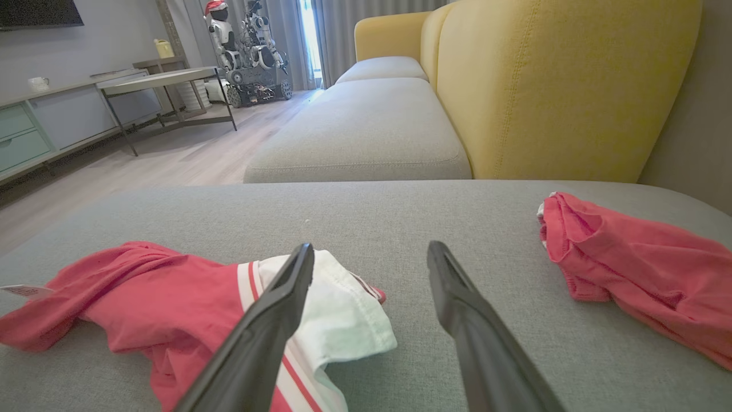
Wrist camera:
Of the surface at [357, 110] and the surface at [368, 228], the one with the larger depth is the surface at [357, 110].
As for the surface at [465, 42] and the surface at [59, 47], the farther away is the surface at [59, 47].
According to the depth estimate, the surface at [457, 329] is 8.0 centimetres from the camera.
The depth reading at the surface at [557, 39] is 43.3 centimetres.
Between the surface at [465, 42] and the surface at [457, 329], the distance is 93.1 centimetres.
